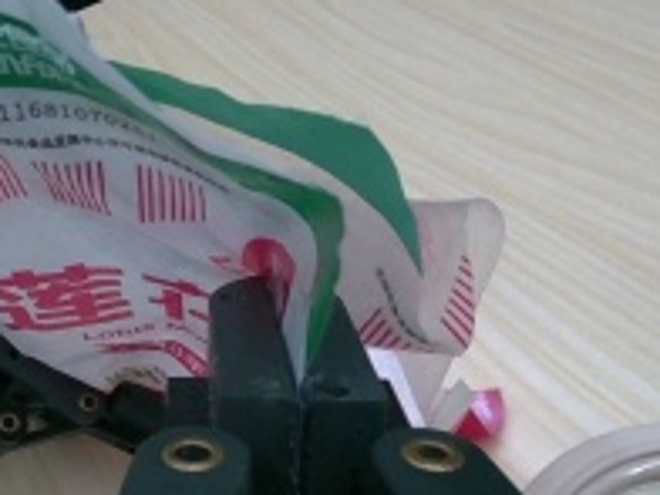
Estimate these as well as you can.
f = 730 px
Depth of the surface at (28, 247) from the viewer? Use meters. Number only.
0.115
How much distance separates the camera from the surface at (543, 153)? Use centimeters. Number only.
34.4
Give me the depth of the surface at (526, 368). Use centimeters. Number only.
26.3
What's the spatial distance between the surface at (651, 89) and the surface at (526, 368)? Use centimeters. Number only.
17.8
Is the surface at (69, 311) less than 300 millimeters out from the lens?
Yes
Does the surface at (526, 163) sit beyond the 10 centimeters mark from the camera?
Yes
